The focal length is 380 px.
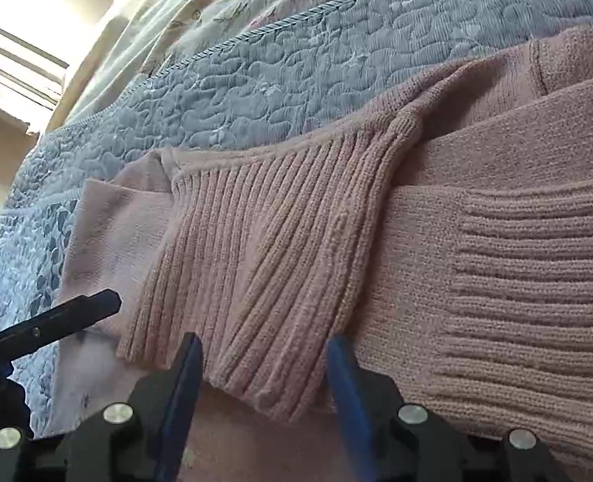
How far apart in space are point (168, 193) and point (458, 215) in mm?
248

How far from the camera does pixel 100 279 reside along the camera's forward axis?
31.6cm

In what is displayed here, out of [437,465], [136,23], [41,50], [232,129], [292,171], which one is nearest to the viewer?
[437,465]

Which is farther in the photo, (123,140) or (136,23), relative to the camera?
(136,23)

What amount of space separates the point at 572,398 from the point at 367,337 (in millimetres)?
89

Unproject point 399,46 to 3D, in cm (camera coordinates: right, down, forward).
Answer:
(7.2, -13.2, 22.9)

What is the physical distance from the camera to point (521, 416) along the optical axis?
9.7 centimetres

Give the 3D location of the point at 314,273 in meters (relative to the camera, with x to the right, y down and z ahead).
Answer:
(0.008, 0.015, 0.171)

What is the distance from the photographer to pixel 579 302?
9.9 cm

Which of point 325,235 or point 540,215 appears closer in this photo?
point 540,215

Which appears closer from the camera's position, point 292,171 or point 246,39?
point 292,171

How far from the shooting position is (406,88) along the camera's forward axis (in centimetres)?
18.2

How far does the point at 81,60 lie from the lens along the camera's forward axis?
2.203 ft

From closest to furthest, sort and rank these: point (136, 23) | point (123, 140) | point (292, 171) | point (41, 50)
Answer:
point (292, 171) → point (123, 140) → point (136, 23) → point (41, 50)

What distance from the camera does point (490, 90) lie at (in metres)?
0.163

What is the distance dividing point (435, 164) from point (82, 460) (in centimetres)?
17.5

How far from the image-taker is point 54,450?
6.5 centimetres

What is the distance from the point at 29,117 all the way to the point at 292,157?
1.319 m

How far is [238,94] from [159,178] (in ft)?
0.354

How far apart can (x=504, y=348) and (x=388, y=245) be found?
0.071 metres

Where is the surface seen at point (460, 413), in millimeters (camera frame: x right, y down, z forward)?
(58, 59, 113)

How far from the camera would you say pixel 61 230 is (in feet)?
1.410

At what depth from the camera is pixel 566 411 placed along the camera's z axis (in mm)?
88
